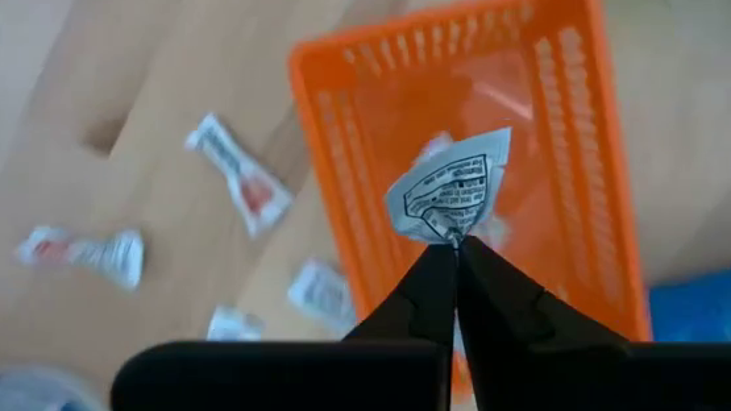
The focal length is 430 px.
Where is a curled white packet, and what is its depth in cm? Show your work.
Position in the image: (260, 195)
Endpoints: (197, 128), (276, 222)
Size in pixels = √((276 − 197)² + (222 − 128)²) = 123 px
True size ≈ 6.0 cm
Distance from the camera = focal length × true size / size in pixels = 430 × 6.0 / 123 = 21.0 cm
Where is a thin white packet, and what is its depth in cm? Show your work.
Position in the image: (441, 196)
Endpoints: (403, 234), (509, 139)
Size in pixels = √((509 − 403)² + (234 − 139)²) = 142 px
True size ≈ 3.4 cm
Distance from the camera = focal length × true size / size in pixels = 430 × 3.4 / 142 = 10.3 cm
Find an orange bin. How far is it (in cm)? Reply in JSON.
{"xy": [477, 66], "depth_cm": 20.1}
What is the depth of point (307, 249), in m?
0.223
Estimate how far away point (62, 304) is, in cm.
23.1
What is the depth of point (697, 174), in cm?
21.3
